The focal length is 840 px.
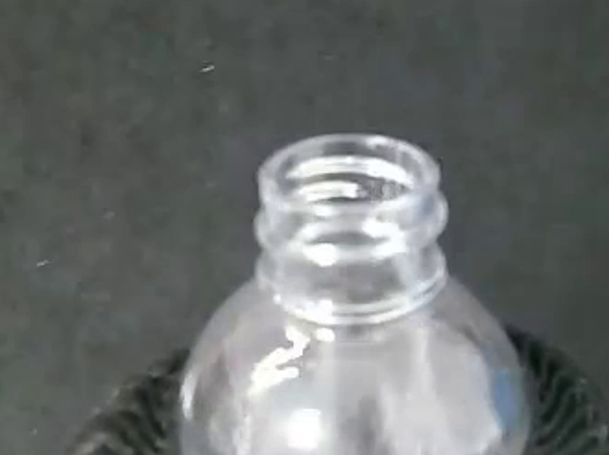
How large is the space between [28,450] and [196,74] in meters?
0.130

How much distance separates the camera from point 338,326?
0.366ft

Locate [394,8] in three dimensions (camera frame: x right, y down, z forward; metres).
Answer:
(0.024, -0.060, 0.227)

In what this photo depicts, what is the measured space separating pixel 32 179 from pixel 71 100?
2.6cm

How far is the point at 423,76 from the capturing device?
9.13 inches

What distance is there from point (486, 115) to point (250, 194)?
71mm

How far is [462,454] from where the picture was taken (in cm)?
10.9

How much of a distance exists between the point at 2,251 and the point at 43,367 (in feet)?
0.123

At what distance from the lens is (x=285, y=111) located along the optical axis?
0.236m

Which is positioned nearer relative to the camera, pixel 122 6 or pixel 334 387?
pixel 334 387

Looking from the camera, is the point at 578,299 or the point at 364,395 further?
the point at 578,299

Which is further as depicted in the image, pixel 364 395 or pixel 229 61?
pixel 229 61

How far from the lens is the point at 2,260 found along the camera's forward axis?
0.254 m

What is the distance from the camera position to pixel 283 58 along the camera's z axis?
0.762 ft

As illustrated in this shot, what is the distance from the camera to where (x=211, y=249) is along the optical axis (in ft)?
0.817

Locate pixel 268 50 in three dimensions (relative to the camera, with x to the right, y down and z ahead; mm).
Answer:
(-10, -48, 232)

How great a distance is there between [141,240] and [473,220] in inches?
3.82

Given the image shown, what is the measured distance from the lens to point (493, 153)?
0.237 meters

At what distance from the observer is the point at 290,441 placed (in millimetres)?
109

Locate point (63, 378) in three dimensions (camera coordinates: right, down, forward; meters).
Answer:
(-0.073, 0.046, 0.263)

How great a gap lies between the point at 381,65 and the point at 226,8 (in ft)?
0.145
